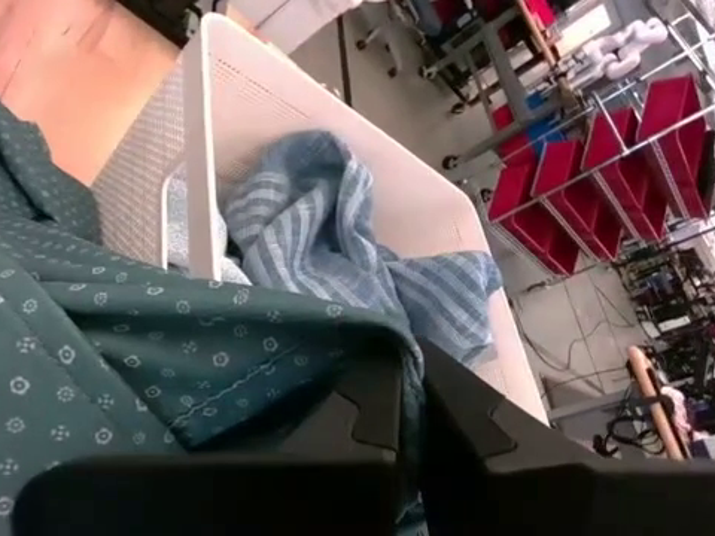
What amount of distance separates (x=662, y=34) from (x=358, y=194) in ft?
11.240

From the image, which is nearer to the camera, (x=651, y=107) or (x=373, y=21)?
(x=651, y=107)

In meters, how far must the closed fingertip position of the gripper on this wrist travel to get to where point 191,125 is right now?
0.215

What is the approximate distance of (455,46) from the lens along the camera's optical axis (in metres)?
3.947

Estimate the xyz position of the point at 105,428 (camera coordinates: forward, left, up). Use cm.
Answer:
(11.7, 6.2, -3.9)

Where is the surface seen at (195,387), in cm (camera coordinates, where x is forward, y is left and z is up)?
(11.9, 4.0, -3.0)

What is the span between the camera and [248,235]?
1.209ft

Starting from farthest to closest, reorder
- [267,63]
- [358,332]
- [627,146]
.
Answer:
[627,146], [267,63], [358,332]

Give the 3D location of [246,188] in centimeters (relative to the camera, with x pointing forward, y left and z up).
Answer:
(39.5, 9.1, 6.5)

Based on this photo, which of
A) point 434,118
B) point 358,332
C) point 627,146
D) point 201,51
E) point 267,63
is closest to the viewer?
point 358,332

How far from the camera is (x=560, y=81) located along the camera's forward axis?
10.583 ft

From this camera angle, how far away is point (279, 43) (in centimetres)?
190.5

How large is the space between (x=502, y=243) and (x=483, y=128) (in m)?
1.314

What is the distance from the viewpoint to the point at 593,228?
3272 mm

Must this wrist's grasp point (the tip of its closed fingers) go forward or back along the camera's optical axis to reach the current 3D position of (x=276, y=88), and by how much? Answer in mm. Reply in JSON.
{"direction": "forward", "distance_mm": 254}

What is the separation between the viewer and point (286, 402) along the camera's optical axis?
0.117 m

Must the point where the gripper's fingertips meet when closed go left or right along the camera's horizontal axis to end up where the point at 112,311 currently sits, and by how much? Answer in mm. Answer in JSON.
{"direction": "left", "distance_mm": 73}

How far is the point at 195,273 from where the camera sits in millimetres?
228

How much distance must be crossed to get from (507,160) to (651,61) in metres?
1.048

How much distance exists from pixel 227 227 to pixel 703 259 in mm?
4449

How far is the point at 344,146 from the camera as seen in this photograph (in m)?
0.409

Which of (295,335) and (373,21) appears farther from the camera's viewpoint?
(373,21)

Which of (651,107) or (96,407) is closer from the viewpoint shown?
(96,407)

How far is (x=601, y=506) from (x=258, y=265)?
0.326m

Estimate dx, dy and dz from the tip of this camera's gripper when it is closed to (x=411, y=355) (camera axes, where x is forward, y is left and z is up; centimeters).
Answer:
(-1.9, 0.1, 0.3)

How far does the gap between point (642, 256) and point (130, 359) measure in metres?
4.617

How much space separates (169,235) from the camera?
0.284 m
